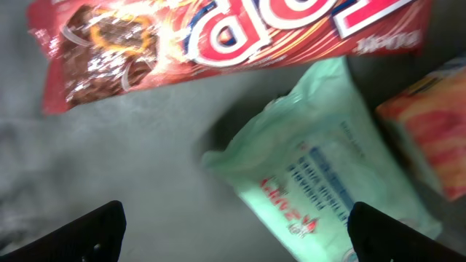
**Which one, the red snack wrapper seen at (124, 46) or the pale green packet seen at (306, 163), is not the rightmost of the two?**
the red snack wrapper

**With the origin at the pale green packet seen at (306, 163) and x increasing to the right in the image, is the red snack wrapper's x coordinate negative or positive?**
negative

**If a gradient fades the image to black at its bottom edge, which of the pale green packet seen at (306, 163) or the red snack wrapper would be dimmed more?**
the pale green packet

